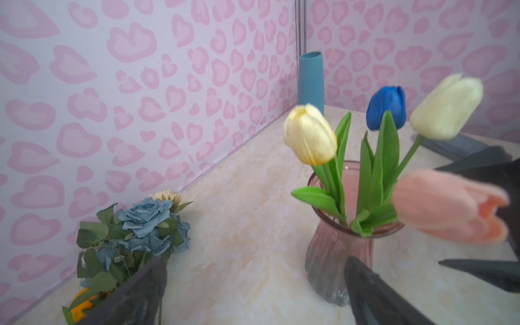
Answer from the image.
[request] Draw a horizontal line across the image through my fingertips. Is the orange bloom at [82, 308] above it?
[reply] no
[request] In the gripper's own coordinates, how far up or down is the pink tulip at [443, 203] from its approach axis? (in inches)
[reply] up: 1.2in
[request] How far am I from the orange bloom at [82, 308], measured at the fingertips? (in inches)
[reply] ~17.4in
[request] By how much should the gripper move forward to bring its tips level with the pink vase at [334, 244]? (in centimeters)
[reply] ~9.8cm
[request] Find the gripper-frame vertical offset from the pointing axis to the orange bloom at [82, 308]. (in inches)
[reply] down: 11.3in
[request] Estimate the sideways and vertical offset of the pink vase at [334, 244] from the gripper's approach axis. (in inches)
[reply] right: 4.1in and down: 4.0in
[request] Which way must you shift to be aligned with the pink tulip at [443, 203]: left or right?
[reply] right
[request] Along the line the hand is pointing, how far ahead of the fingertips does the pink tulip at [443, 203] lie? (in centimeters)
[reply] ~0.8cm
